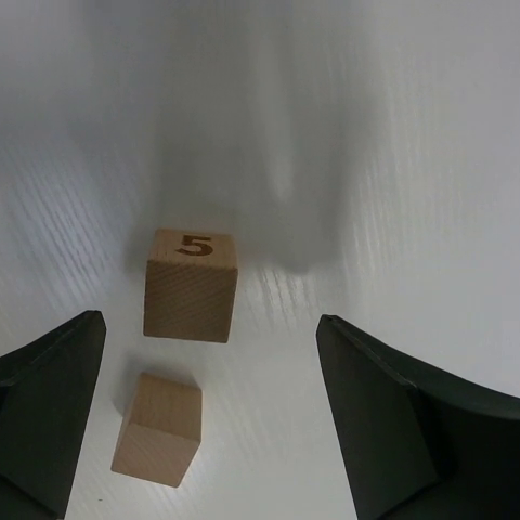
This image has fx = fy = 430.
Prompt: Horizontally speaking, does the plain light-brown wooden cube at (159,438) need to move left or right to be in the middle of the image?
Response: Right.

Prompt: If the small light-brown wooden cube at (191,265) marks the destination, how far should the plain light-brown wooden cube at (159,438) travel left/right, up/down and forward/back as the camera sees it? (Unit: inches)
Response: Right: 0.6 inches, up: 2.7 inches and back: 1.3 inches.

